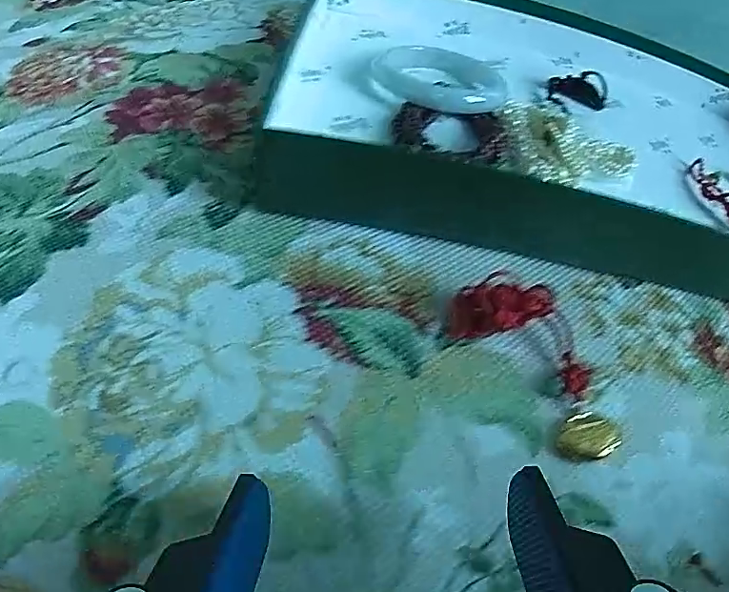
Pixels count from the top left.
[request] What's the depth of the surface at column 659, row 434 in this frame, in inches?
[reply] 6.7 in or so.
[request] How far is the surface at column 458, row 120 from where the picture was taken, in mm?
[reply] Roughly 267 mm.
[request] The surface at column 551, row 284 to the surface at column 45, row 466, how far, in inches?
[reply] It comes to 6.9 in.
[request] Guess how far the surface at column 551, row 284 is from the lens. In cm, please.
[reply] It's roughly 20.7 cm from the lens.
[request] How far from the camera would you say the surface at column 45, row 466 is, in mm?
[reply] That's 133 mm.
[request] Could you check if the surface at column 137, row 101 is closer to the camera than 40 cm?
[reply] Yep.
